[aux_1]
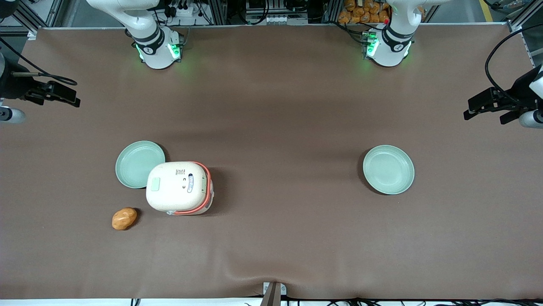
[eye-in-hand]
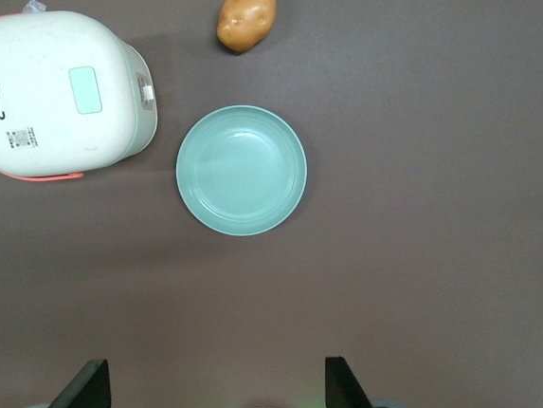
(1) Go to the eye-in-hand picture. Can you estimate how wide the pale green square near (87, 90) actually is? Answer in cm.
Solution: 2.5
